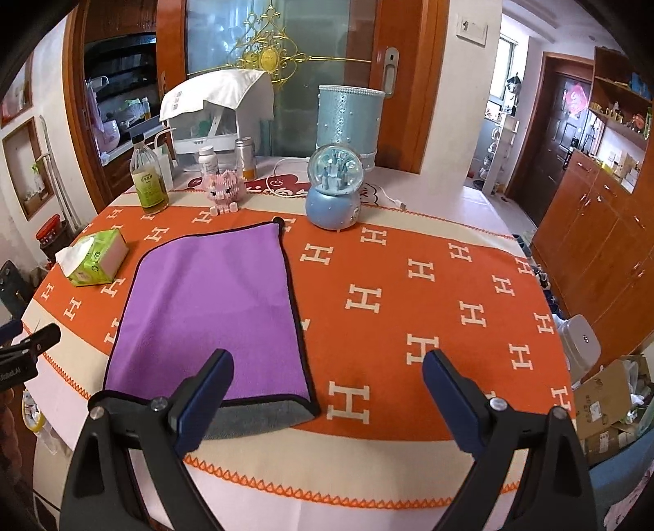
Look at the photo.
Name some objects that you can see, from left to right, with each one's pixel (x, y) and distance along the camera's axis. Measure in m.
- green liquid bottle: [145, 171], 0.400 m
- purple cloth: [189, 297], 0.323 m
- pink toy figurine: [223, 189], 0.447 m
- white cloth: [229, 88], 0.442 m
- metal lidded jar: [244, 147], 0.519 m
- blue snow globe: [336, 172], 0.392 m
- light blue bucket: [350, 116], 0.394 m

